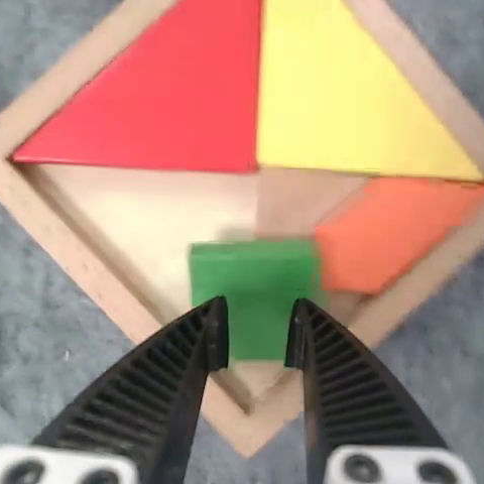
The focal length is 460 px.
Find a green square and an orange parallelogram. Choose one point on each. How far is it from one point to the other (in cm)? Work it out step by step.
Green square: pixel (251, 277), depth ≈ 13.9 cm
Orange parallelogram: pixel (397, 232), depth ≈ 15.0 cm
Difference across the image ≈ 5.0 cm
Depth difference = 15.0 − 13.9 = 1.1 cm
Total distance = √(difference across the image² + depth difference²) = √(5.0² + 1.1²) = 5.1 cm
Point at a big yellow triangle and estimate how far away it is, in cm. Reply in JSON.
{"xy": [342, 91], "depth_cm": 14.5}
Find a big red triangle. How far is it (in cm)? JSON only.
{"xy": [171, 96], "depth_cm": 14.2}
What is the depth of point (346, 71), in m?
0.144
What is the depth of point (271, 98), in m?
0.143
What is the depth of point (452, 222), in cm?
15.0
